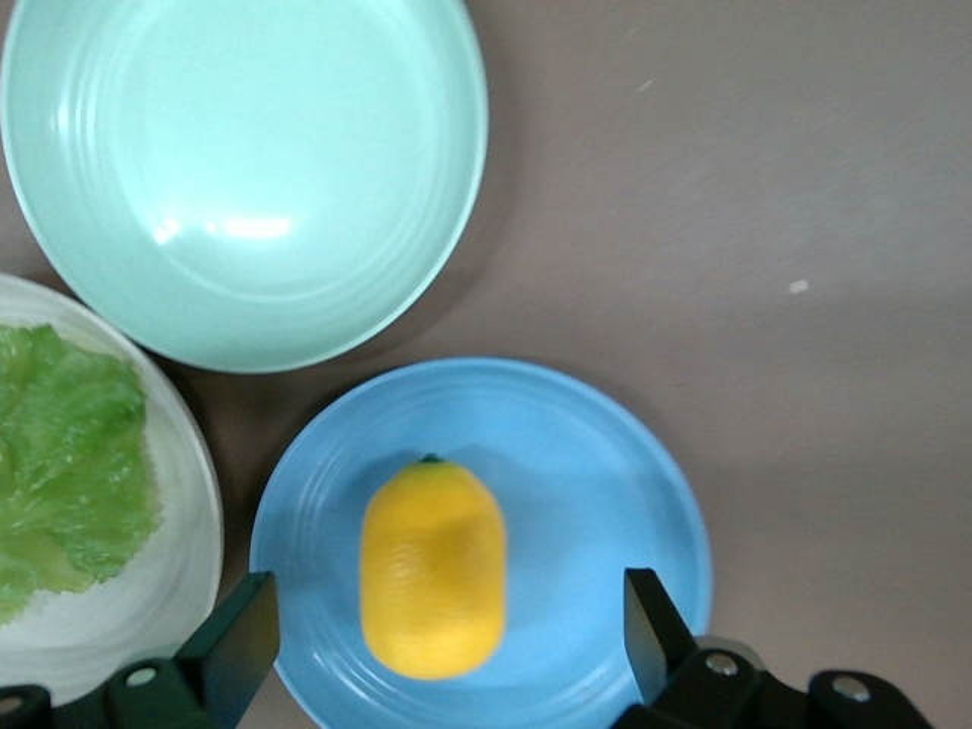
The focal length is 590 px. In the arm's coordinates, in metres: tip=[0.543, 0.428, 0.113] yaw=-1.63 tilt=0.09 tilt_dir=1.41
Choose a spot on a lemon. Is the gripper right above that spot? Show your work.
Lemon: pixel (433, 568)
Where the gripper would land: (476, 498)
Error right in the picture: about -0.015 m
Error up in the picture: about -0.021 m
Picture right, in the arm's axes = (cos(yaw), sin(yaw)) = (cos(-1.63), sin(-1.63)) = (-0.059, -0.998)
Picture up, in the arm's axes = (-sin(yaw), cos(yaw)) = (0.998, -0.059)
Move = error right * picture right + error up * picture up = -0.015 * (-0.059, -0.998) + (-0.021) * (0.998, -0.059) = (-0.020, 0.016) m
New position = tip + move = (0.543, 0.428) + (-0.020, 0.016) = (0.523, 0.444) m
Distance to move = sqrt((-0.020)^2 + 0.016^2) = 0.026 m
Lined up (within 0.02 m)? 0.026 >= 0.02, so no
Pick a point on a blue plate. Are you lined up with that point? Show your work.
Blue plate: pixel (608, 471)
Where the gripper would land: (476, 498)
Error right in the picture: about 0.055 m
Error up in the picture: about 0.004 m
Picture right, in the arm's axes = (cos(yaw), sin(yaw)) = (cos(-1.63), sin(-1.63)) = (-0.059, -0.998)
Picture up, in the arm's axes = (-sin(yaw), cos(yaw)) = (0.998, -0.059)
Move = error right * picture right + error up * picture up = 0.055 * (-0.059, -0.998) + 0.004 * (0.998, -0.059) = (0.001, -0.055) m
New position = tip + move = (0.543, 0.428) + (0.001, -0.055) = (0.544, 0.373) m
Distance to move = sqrt(0.001^2 + (-0.055)^2) = 0.055 m
Lined up (within 0.02 m)? 0.055 >= 0.02, so no
